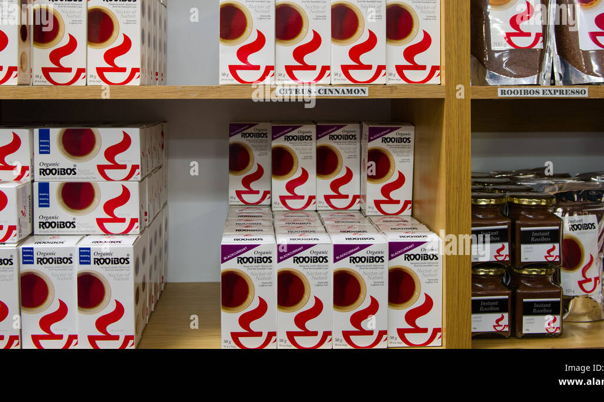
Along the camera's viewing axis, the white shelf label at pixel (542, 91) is 86.3 cm out.
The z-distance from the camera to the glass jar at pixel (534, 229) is 89.7 cm.
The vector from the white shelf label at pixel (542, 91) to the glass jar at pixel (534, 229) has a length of 17.5 cm.
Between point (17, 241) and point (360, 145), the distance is 45.9 cm.
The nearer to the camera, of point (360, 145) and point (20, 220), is point (20, 220).
